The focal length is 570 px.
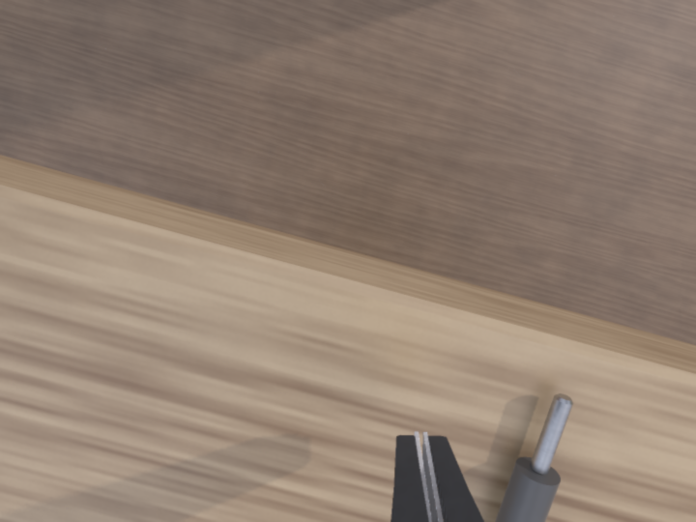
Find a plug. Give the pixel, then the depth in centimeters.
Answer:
(536, 471), 12.0 centimeters

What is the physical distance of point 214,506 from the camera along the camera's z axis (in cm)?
13.3

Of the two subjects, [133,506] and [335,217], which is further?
[335,217]

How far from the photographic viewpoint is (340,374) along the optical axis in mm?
123

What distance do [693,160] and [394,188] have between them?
42.3 centimetres

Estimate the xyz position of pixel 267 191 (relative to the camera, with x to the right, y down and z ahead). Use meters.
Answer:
(-0.119, -0.102, 0.834)

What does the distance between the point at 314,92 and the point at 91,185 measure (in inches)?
27.33

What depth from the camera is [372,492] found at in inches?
5.13

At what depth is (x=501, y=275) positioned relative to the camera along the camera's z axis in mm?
852

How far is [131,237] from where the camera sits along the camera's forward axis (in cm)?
11.7

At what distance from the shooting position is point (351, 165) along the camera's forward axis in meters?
0.820

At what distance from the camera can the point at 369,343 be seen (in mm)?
121

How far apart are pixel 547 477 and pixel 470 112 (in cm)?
73.3

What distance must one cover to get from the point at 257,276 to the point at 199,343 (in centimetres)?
2.0

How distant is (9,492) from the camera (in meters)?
0.134

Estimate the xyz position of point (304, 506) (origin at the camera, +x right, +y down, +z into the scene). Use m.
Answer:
(-0.010, 0.057, 0.132)
